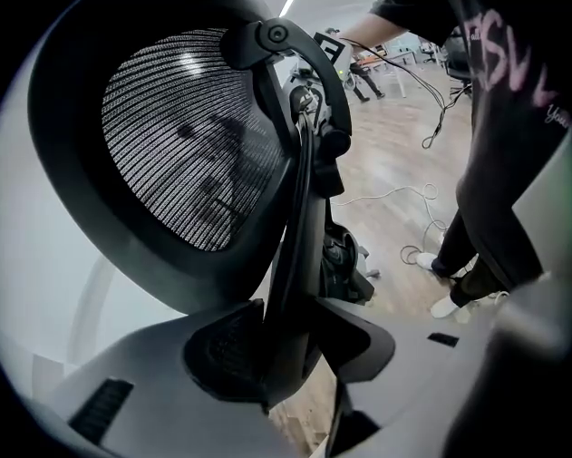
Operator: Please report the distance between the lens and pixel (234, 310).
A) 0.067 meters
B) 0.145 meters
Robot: A)
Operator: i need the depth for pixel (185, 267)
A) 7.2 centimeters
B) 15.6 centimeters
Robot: A)
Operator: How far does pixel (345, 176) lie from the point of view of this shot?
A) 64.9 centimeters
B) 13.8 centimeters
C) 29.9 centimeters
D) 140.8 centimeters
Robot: D)
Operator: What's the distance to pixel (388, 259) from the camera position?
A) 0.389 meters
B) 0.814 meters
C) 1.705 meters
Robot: B)
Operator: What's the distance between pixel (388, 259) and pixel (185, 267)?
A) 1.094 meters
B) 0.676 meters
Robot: A)
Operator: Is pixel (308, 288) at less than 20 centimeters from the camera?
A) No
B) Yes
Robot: B)
